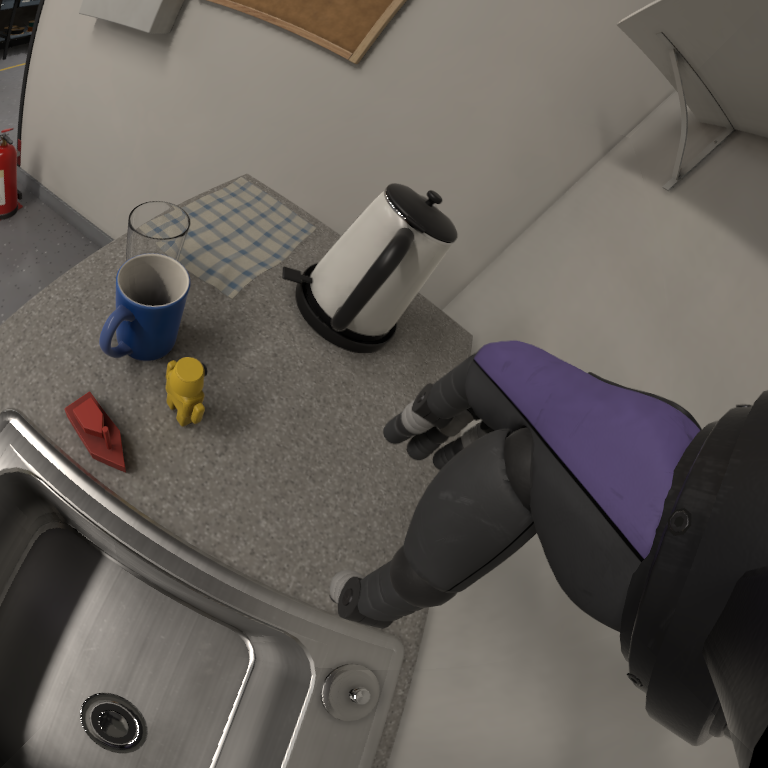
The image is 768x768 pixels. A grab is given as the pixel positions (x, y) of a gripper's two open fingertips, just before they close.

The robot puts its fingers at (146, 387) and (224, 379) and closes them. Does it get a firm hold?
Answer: Yes

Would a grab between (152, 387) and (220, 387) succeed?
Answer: Yes

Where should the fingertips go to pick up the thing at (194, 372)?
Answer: [[158, 386], [217, 401]]

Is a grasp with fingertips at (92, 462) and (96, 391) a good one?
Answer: Yes

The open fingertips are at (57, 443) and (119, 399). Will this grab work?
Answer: Yes

